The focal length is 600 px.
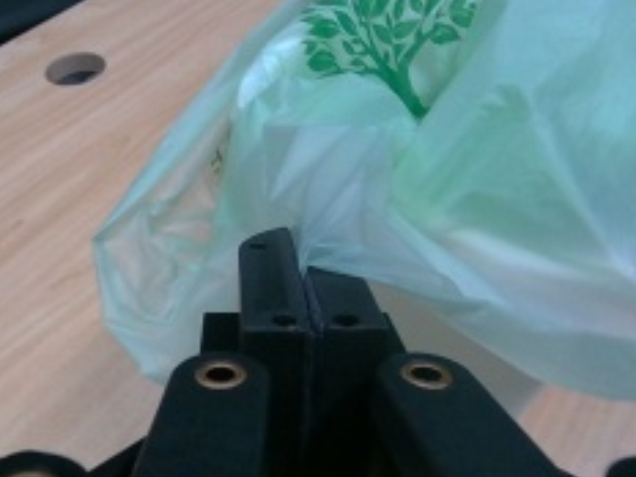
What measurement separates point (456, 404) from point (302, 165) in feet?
0.197

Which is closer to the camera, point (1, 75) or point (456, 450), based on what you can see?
point (456, 450)

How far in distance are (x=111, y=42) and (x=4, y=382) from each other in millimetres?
330

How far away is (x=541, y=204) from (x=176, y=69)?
0.413 m

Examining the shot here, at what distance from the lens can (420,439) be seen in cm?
6.3

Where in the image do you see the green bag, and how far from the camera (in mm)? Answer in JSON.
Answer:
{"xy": [530, 165], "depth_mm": 110}

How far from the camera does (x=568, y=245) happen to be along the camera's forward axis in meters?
0.110

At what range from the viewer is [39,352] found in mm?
290

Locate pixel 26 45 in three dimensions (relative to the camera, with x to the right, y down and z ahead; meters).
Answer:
(-0.255, -0.170, 0.496)

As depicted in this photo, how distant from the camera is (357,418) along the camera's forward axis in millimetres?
82

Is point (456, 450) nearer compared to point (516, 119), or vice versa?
point (456, 450)

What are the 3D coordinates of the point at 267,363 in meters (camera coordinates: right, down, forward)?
(-0.007, 0.017, 0.079)

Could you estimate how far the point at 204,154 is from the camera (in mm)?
155

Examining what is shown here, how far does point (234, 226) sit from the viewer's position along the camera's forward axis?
0.132 metres

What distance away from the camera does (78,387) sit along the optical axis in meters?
0.278

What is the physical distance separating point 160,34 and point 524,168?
46.7 centimetres

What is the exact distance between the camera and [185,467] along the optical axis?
56 mm

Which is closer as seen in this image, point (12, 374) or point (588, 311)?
point (588, 311)
